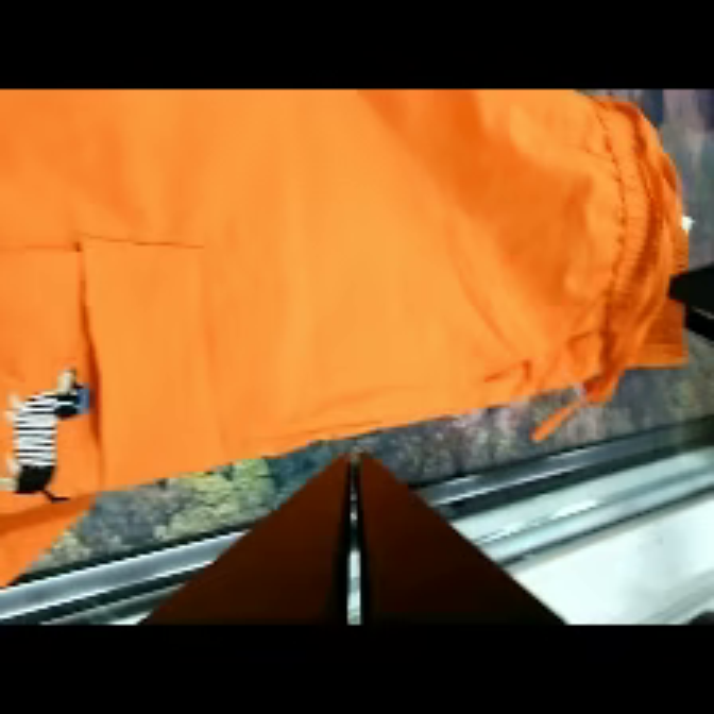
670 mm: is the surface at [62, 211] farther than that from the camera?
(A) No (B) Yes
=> A
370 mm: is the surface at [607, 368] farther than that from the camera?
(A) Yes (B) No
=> A
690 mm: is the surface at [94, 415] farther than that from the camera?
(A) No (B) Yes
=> A
